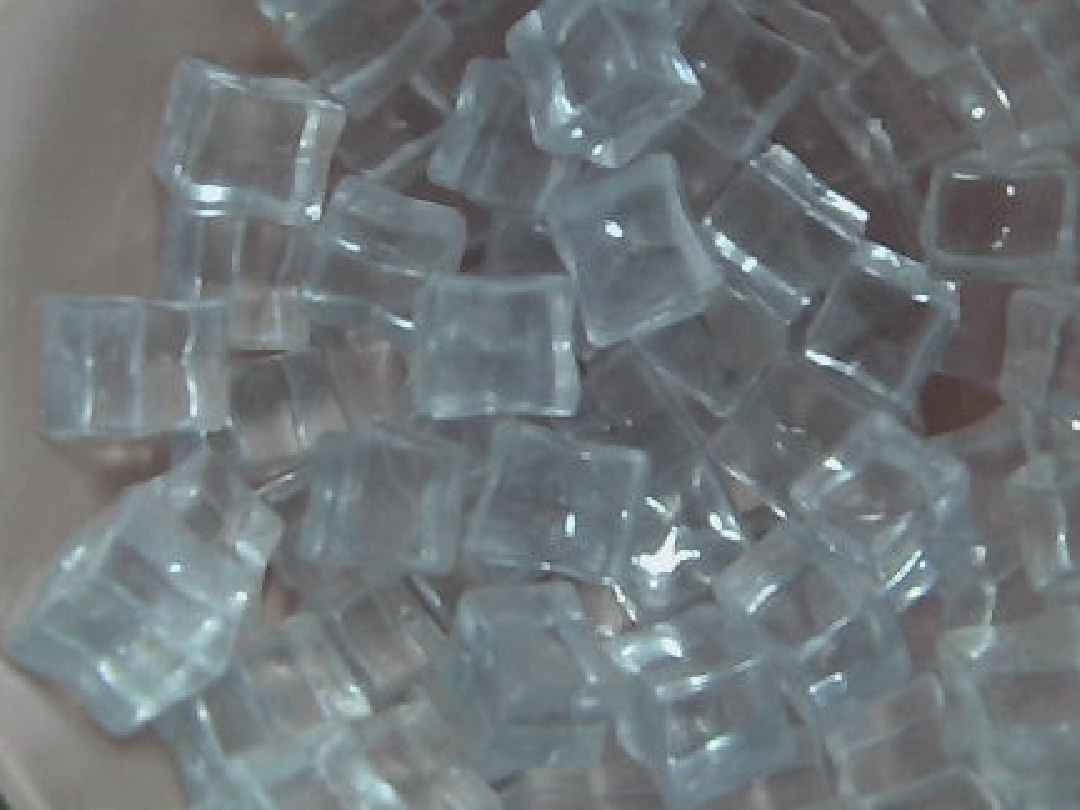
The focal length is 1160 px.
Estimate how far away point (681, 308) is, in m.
0.198
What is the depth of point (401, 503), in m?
0.189
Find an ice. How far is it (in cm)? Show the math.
Location: (606, 73)
Endpoints: (533, 126), (671, 6)
Size in the image = sqrt((671 - 533)^2 + (126 - 6)^2) = 183 px
Actual size: about 3.0 cm
Distance = focal length * actual size / size in the image = 1160 * 3.0 / 183 = 19.0 cm
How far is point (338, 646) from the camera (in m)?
0.187
